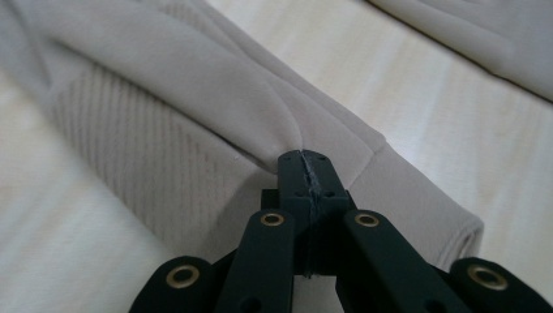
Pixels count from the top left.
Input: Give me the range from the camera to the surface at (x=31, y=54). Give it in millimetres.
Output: 132 mm
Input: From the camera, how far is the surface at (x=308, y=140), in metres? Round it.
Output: 0.15 m
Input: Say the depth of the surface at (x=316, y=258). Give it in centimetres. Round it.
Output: 8 cm
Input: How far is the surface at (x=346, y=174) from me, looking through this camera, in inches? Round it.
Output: 6 in
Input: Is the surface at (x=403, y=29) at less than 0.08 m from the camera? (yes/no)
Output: no
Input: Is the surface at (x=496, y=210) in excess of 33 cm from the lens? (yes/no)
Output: no
